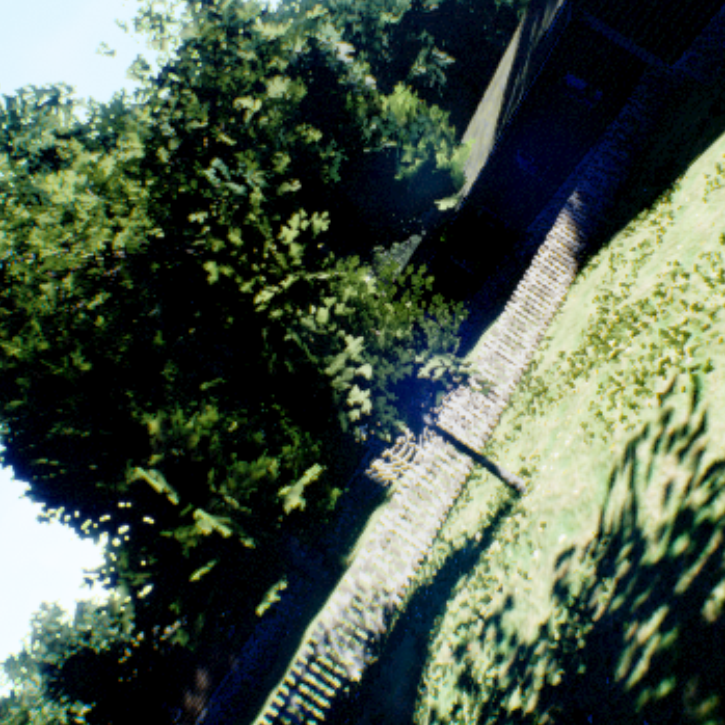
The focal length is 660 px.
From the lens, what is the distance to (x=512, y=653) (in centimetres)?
878

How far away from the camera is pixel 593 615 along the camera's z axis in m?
7.15

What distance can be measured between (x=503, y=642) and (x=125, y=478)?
74.4 feet

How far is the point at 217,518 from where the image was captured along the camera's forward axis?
25.4 m

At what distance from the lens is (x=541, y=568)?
356 inches

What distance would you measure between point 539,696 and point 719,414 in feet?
11.5

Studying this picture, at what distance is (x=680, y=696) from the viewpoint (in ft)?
16.5

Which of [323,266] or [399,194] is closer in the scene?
[323,266]

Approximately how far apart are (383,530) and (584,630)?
27.1ft

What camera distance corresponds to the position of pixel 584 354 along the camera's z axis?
12390mm

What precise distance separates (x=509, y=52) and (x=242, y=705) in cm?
3144

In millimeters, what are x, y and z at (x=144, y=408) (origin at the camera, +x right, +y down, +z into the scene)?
(-9015, 1640, 29695)

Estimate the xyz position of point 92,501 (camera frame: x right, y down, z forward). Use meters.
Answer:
(-10.25, 5.07, 28.03)

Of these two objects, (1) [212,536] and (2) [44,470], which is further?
(2) [44,470]

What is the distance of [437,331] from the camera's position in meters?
10.8

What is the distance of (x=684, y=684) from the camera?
5039 mm

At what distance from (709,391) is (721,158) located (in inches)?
250

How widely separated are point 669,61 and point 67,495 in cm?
2683

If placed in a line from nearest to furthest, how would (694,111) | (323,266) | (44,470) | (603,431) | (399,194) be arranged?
1. (603,431)
2. (323,266)
3. (694,111)
4. (44,470)
5. (399,194)

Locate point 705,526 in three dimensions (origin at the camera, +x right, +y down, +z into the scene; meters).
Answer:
(3.07, 1.43, 5.91)

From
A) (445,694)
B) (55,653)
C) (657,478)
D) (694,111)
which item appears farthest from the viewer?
(55,653)

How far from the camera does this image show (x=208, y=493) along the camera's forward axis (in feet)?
89.4

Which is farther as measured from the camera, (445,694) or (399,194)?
(399,194)
